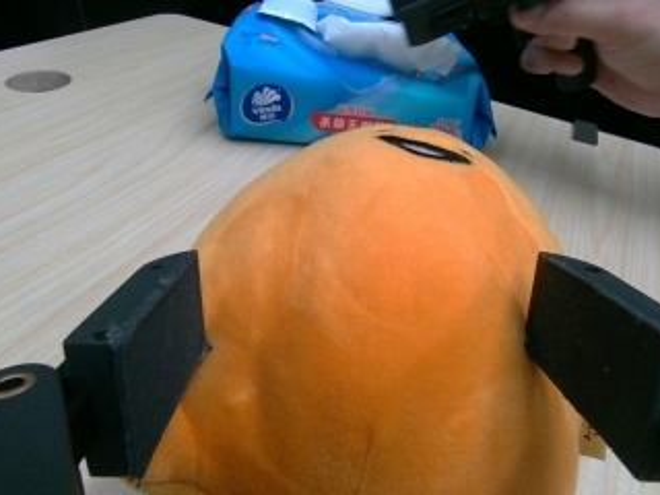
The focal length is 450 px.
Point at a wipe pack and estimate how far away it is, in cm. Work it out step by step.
Pixel: (343, 93)
Endpoints: (218, 69), (482, 75)
Size in pixels = √((482 − 218)² + (75 − 69)²) = 264 px
Actual size ≈ 18.7 cm
Depth = focal length × actual size / size in pixels = 450 × 18.7 / 264 = 31.9 cm
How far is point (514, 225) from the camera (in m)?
0.11
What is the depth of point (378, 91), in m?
0.31
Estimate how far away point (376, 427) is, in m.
0.09
